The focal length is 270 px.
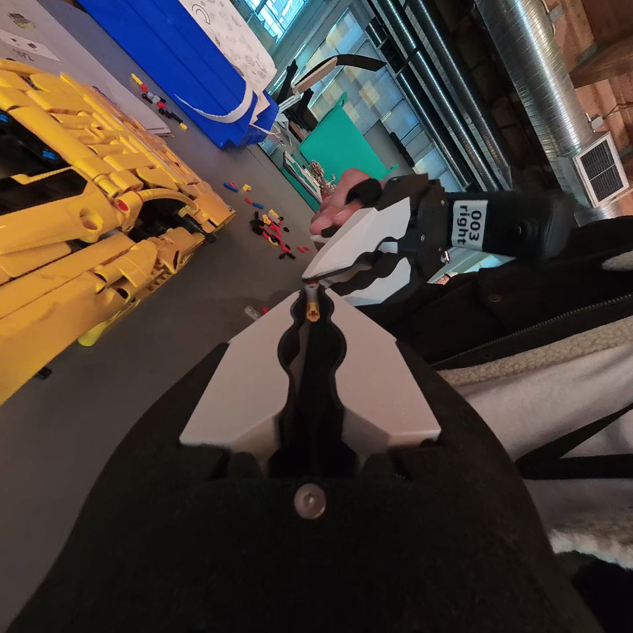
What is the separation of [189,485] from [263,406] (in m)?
0.023

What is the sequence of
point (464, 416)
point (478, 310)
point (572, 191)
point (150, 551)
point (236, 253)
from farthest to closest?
point (572, 191) → point (478, 310) → point (236, 253) → point (464, 416) → point (150, 551)

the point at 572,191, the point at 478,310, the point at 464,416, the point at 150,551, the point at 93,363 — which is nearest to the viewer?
the point at 150,551

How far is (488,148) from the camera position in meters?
4.723

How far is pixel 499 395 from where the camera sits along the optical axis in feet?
0.869

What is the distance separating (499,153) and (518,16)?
2629mm

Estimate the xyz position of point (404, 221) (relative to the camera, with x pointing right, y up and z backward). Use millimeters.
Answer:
(63, 68, -190)

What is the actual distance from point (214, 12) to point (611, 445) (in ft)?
2.513

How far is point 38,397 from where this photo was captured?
110 millimetres

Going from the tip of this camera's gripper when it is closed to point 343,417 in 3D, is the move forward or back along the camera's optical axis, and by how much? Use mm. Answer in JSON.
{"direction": "back", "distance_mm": 82}

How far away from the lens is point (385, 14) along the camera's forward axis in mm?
4500

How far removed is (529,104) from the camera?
284.2 centimetres

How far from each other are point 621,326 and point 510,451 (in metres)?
0.149

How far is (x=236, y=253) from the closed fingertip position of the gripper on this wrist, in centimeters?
17.6

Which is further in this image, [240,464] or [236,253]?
[236,253]

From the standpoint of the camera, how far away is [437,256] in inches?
9.25

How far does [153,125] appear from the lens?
315 mm

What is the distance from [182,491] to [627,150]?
5381mm

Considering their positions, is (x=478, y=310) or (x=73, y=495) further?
(x=478, y=310)

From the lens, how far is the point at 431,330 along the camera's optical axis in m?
0.359

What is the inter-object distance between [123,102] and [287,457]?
40.1 cm

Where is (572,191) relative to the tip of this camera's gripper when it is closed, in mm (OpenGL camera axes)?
(3022, 1467, -2983)

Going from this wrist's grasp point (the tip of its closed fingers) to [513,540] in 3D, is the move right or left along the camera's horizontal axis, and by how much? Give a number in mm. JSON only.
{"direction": "right", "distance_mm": 36}

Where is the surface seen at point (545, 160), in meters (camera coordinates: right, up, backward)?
(3.563, 2.438, -4.139)

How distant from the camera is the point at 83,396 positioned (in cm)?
12.1

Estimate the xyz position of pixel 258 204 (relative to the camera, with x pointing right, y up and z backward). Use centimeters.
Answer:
(-9.2, 17.8, -42.1)

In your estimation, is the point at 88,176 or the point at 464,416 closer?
the point at 464,416
